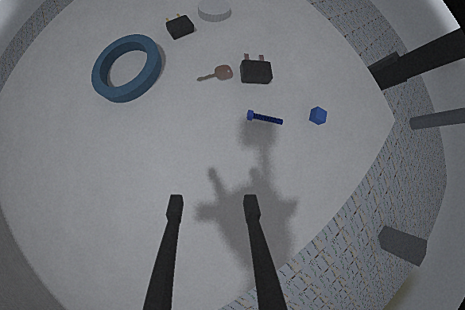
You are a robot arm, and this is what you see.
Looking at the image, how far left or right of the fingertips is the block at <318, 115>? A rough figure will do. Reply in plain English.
15 centimeters right, more or less.

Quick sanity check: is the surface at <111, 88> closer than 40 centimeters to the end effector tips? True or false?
True

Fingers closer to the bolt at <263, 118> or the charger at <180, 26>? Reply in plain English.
The bolt — that one's closer.

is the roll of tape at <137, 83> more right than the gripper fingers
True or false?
False

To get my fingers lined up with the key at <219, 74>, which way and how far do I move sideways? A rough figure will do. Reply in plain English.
Looks like 1 centimeter right.

